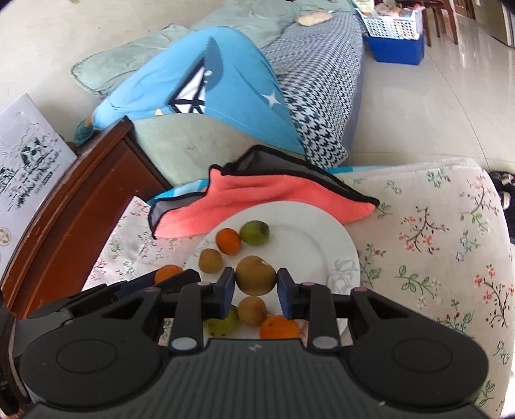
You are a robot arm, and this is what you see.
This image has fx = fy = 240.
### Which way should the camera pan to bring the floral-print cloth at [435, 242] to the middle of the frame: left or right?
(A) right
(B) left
A

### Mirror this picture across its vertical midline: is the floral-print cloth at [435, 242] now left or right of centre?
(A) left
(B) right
A

